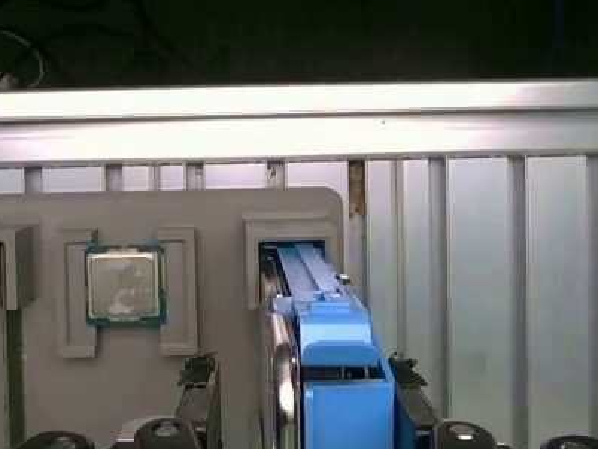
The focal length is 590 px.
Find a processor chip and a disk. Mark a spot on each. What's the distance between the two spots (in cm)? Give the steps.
Processor chip: at (124, 285), depth: about 27.0 cm
Disk: at (340, 381), depth: about 13.0 cm
Offset across the image: about 7.9 cm
Depth offset = 27.0 - 13.0 = 14.0 cm
Distance = sqrt(offset across the image^2 + depth offset^2) = sqrt(7.9^2 + 14.0^2) = 16.1 cm
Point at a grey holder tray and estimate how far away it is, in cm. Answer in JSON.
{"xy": [225, 234], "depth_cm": 28.2}
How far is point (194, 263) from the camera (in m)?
0.273
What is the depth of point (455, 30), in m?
1.146
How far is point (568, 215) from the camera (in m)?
0.294
